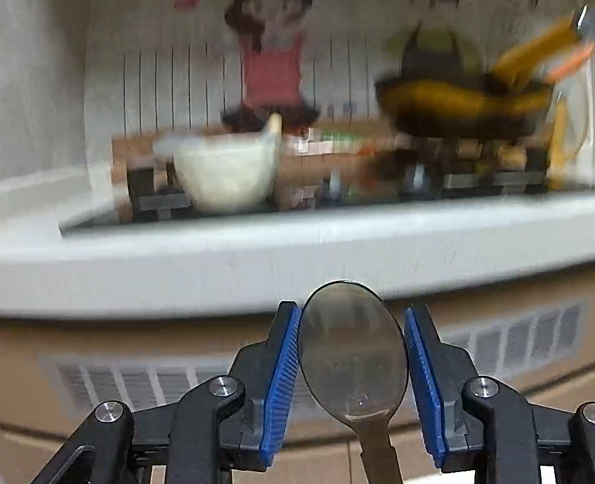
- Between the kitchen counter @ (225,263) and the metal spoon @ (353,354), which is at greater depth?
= kitchen counter
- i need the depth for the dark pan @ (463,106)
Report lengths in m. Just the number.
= 0.455
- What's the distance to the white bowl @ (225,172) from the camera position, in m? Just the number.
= 0.354
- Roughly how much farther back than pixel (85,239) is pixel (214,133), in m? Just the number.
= 0.516
